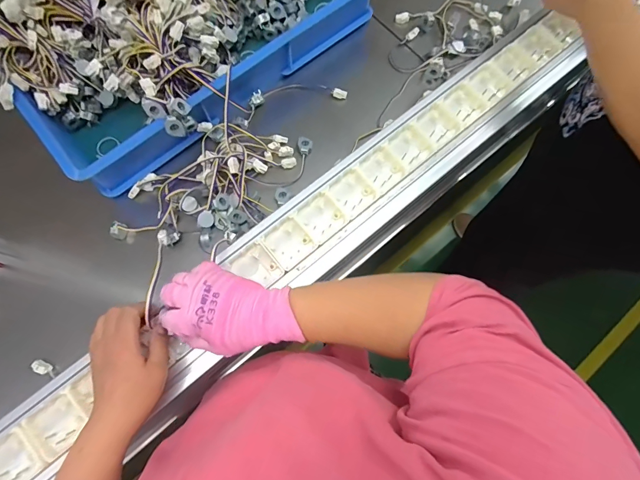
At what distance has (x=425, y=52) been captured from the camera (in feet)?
2.29

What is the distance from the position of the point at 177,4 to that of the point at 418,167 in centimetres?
42.4

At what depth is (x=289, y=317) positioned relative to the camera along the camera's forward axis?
34.7 cm

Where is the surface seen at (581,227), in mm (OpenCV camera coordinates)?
(443, -20, 615)

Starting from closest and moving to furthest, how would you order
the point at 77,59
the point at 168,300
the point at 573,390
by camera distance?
the point at 573,390 → the point at 168,300 → the point at 77,59

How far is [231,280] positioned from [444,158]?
31.3 cm

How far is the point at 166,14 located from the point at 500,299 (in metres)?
0.59

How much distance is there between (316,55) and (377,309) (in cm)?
53.3

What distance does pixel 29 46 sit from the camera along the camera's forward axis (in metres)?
0.55

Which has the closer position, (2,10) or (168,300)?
(168,300)

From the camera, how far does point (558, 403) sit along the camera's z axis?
0.19m

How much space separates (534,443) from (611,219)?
55.6cm

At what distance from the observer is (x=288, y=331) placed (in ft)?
1.14

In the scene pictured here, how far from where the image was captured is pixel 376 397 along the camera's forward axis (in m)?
0.26

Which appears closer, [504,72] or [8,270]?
[504,72]

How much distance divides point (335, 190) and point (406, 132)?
12.6cm

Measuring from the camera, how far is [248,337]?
351 mm

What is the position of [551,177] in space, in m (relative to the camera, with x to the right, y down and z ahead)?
(0.415, -0.113, 0.651)

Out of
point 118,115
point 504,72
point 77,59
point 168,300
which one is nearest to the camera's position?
point 168,300

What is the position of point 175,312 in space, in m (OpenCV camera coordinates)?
(-0.139, 0.070, 0.350)

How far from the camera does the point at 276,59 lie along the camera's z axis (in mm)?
610

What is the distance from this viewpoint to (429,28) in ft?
2.29

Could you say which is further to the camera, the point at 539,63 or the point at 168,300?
the point at 539,63
